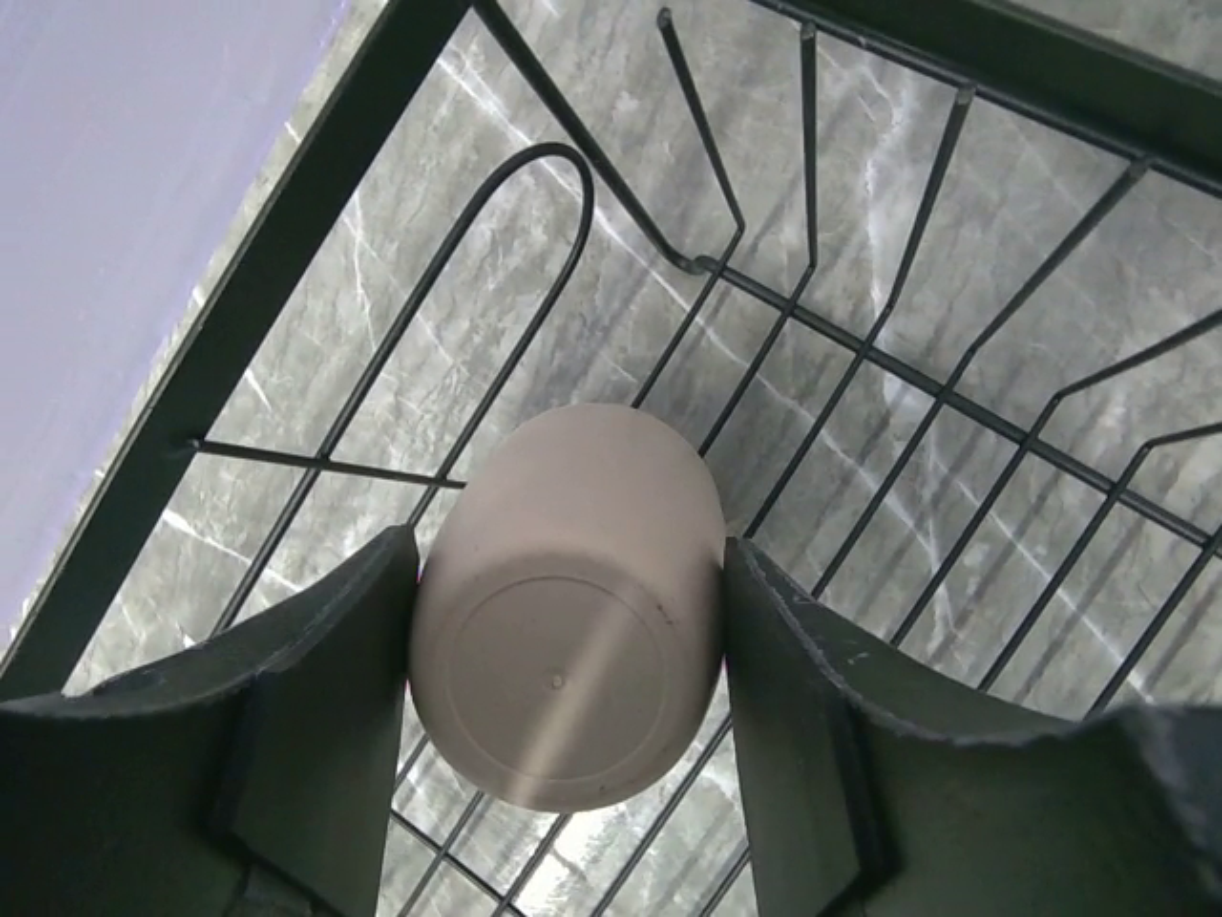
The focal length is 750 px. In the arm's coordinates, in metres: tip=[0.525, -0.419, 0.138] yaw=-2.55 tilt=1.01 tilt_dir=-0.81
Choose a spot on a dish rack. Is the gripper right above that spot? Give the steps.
Dish rack: pixel (283, 239)
Spot straight below the gripper: (578, 552)
Error right in the image ≈ -0.043 m
Error up in the image ≈ 0.054 m
Image right, in the arm's axes = (cos(yaw), sin(yaw)) = (cos(-2.55), sin(-2.55)) = (-0.830, -0.558)
Image up, in the arm's axes = (-sin(yaw), cos(yaw)) = (0.558, -0.830)
Move = error right × image right + error up × image up = -0.043 × (-0.830, -0.558) + 0.054 × (0.558, -0.830) = (0.066, -0.021) m
Target = tip + move = (0.525, -0.419) + (0.066, -0.021) = (0.591, -0.440) m
Length of the move = √(0.066² + (-0.021)²) = 0.069 m
Lined up (within 0.02 m)? 0.069 ≥ 0.02, so no
